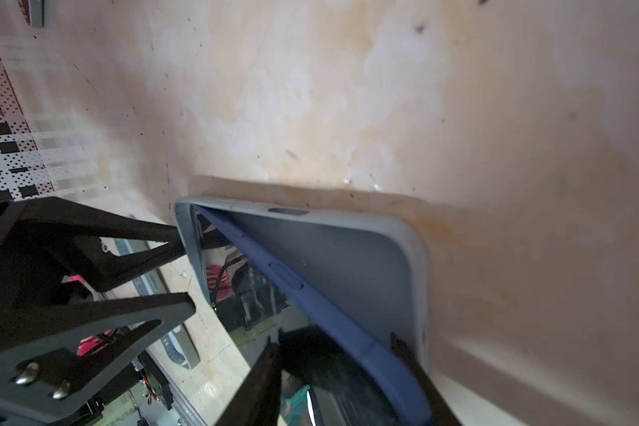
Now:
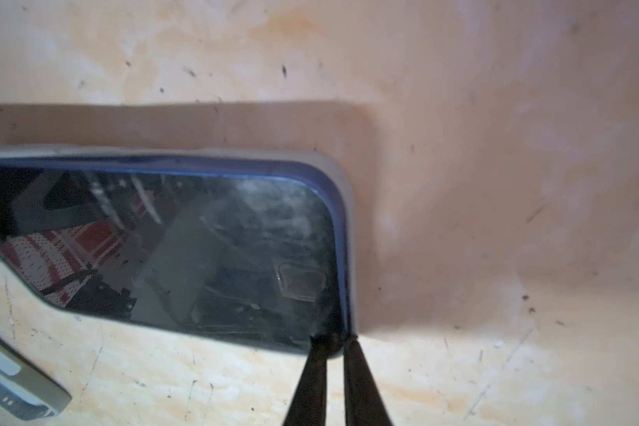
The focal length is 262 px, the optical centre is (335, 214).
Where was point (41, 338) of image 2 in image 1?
[197, 318]
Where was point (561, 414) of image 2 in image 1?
out of view
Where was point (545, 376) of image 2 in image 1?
out of view
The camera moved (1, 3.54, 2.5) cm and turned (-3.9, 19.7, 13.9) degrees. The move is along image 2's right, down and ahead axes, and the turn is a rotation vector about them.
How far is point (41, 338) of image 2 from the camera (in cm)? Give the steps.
Same point in image 1: (197, 318)
Lens distortion: small, but non-square pixels can throw off triangulation
Estimated depth ≈ 15.7 cm
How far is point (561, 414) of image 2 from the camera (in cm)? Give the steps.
Same point in image 1: out of view, so can't triangulate
Estimated depth ≈ 9.6 cm
